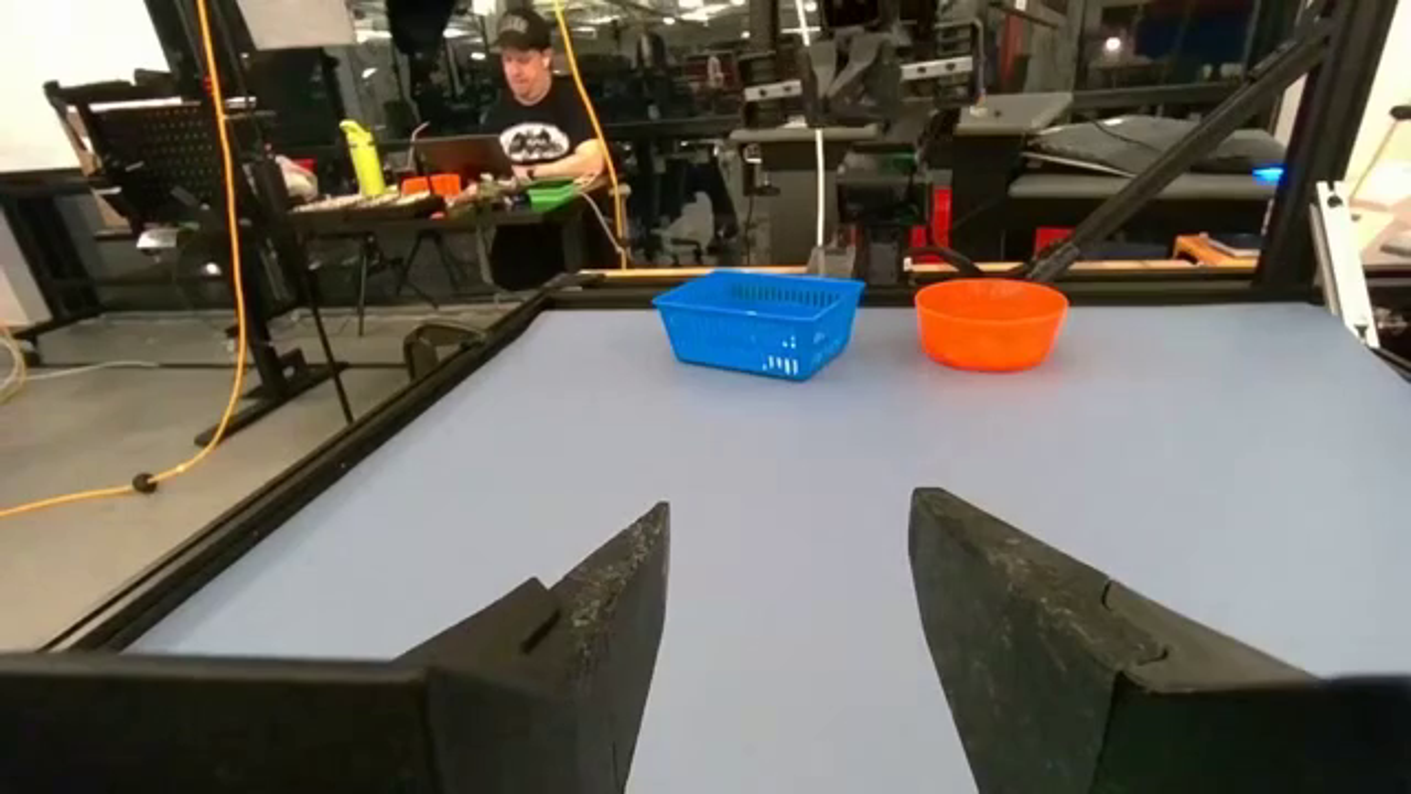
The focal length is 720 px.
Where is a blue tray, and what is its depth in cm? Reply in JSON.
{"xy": [757, 323], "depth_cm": 57.0}
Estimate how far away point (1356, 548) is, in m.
0.34
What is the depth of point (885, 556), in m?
0.36
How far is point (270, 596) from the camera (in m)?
0.36
